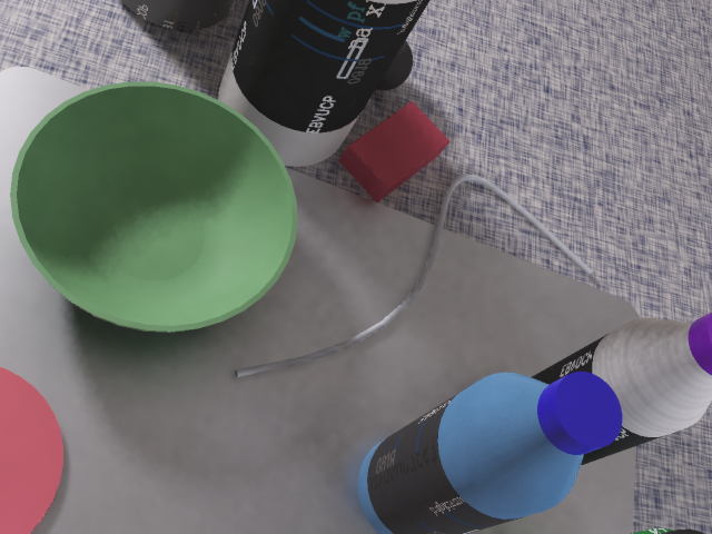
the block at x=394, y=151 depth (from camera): 54.1cm
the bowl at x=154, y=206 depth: 48.3cm
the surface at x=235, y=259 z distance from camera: 47.9cm
